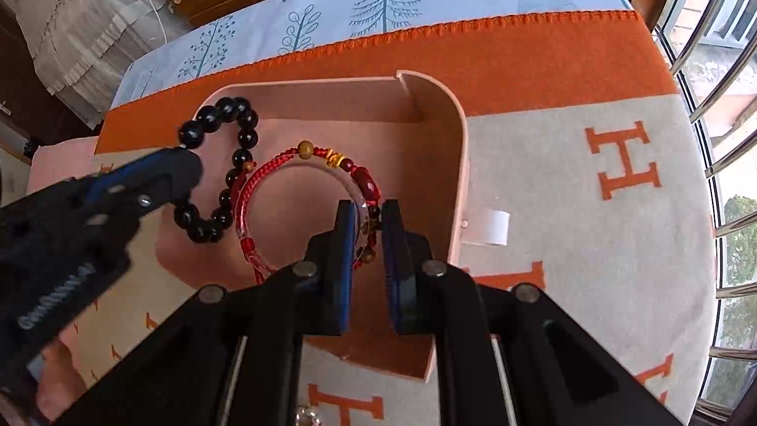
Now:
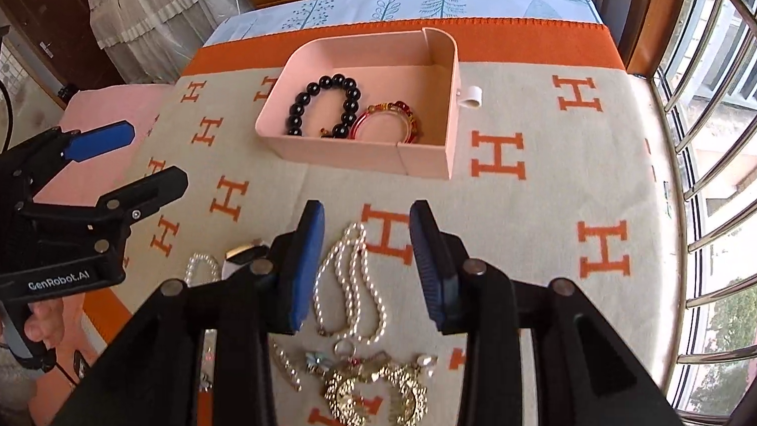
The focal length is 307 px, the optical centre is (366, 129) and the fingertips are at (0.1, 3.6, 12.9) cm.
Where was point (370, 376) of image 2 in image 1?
out of view
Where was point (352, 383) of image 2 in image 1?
out of view
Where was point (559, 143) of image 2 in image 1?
[601, 263]
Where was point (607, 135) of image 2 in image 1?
[668, 227]
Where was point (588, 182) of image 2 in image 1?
[636, 316]
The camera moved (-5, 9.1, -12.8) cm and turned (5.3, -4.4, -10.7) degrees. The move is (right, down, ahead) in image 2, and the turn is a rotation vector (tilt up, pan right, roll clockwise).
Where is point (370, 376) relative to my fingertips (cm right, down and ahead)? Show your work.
Match in image 1: out of view, so can't triangulate
Depth: about 16.3 cm
Right of the camera: about 0.3 cm
Down from the camera: about 17.3 cm
Offset = (right, down, depth) - fingertips = (0.3, 17.3, 16.3) - (0.1, 3.6, 12.9) = (0.2, 13.7, 3.4) cm
Would the fingertips close on that exact spot? no
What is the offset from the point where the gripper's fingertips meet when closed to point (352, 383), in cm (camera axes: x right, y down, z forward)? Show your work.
Match in image 1: out of view, so can't triangulate
Depth: about 16.3 cm
Right of the camera: about -1.0 cm
Down from the camera: about 18.2 cm
Offset = (right, down, depth) - fingertips = (-1.0, 18.2, 16.3) - (0.1, 3.6, 12.9) = (-1.1, 14.6, 3.4) cm
Would the fingertips close on that exact spot? no
